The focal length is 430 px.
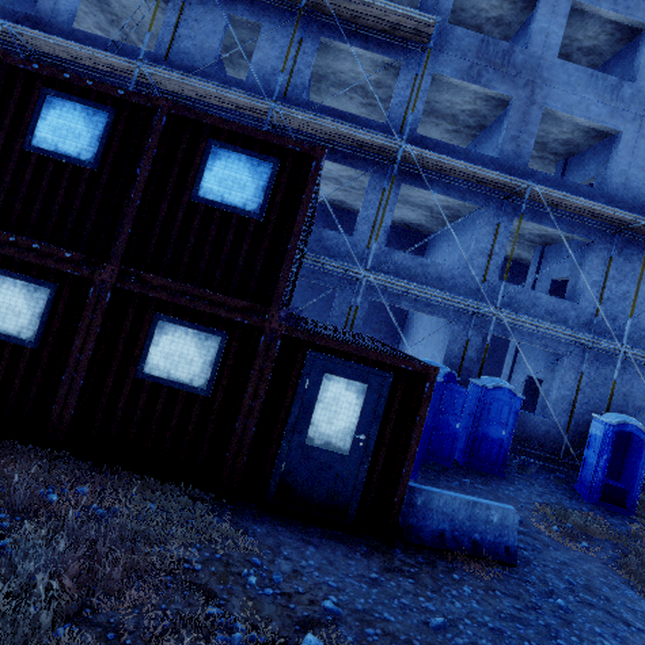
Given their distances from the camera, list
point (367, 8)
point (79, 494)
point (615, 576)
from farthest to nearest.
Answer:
1. point (367, 8)
2. point (615, 576)
3. point (79, 494)

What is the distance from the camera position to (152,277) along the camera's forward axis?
241 inches

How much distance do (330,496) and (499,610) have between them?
2441 mm

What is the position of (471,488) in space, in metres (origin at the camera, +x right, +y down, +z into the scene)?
(3.40, 3.69, 10.21)

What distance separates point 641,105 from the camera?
14.5 meters

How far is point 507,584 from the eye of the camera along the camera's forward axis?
6373 mm

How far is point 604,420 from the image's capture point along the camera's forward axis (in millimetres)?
12007

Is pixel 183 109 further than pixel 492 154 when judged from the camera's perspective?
No

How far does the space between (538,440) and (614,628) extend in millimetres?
9391

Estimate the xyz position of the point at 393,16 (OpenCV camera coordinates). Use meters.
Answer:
(2.22, -9.60, 12.79)

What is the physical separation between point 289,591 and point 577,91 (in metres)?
17.1

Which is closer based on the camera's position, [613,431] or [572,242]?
[613,431]

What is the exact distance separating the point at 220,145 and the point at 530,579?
25.5ft

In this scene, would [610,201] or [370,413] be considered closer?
[370,413]

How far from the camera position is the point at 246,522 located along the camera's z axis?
598 cm

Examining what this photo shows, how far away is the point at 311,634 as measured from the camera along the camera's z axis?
13.6ft

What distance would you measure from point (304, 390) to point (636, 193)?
48.8 ft

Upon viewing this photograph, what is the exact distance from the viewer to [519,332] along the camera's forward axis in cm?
1463

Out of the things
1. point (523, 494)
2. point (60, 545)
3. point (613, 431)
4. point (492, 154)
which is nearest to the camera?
point (60, 545)

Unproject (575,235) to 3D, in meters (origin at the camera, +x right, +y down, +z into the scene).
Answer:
(8.63, -3.03, 14.57)

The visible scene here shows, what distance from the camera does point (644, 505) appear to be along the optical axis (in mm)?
12608

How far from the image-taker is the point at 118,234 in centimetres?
606

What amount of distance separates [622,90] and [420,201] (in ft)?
25.4
